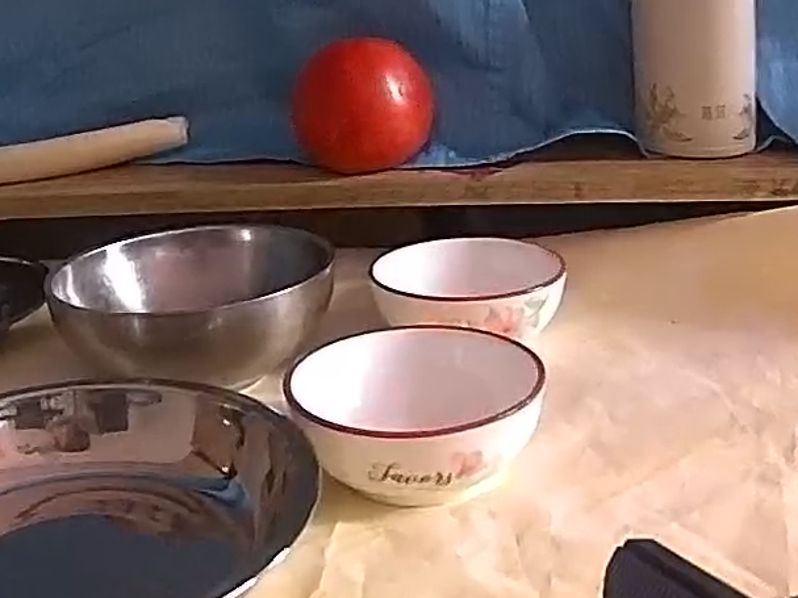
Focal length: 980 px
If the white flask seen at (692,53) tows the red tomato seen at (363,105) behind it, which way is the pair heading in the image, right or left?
Right.
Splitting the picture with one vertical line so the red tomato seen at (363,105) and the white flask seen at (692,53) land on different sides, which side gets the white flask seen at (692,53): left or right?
Right.
